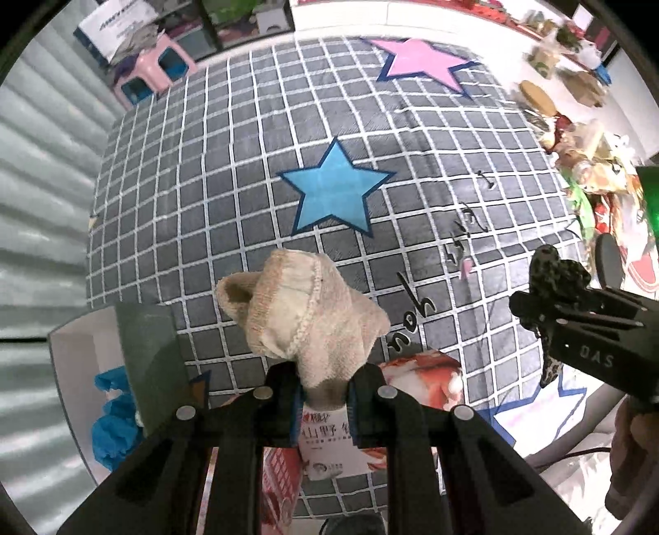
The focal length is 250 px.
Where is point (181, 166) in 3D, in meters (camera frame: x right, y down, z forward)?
(-0.206, -0.166, 0.300)

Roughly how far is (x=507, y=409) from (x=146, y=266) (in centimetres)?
51.7

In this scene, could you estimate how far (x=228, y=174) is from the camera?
0.292 meters

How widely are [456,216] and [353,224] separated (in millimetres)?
127

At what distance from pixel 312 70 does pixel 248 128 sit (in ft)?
0.496

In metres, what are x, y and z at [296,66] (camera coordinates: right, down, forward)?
(-0.044, -0.352, 0.304)

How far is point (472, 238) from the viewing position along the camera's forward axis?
260mm

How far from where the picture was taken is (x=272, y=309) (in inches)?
3.29

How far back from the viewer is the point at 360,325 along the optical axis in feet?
0.320

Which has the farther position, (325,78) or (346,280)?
(325,78)

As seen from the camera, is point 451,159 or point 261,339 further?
point 451,159

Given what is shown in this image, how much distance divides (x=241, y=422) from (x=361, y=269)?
0.221 m

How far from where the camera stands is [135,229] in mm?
296

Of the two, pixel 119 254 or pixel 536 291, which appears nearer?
pixel 536 291

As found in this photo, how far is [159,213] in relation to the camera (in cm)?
29.5

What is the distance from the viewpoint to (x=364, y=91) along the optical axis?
0.292 meters

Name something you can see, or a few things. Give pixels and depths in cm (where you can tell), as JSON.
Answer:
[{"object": "grey checked sheet", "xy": [247, 173], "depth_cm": 29.0}, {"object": "white bin", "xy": [74, 371]}, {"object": "bunched sock", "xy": [304, 317], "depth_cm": 8.5}]

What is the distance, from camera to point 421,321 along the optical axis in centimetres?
25.6
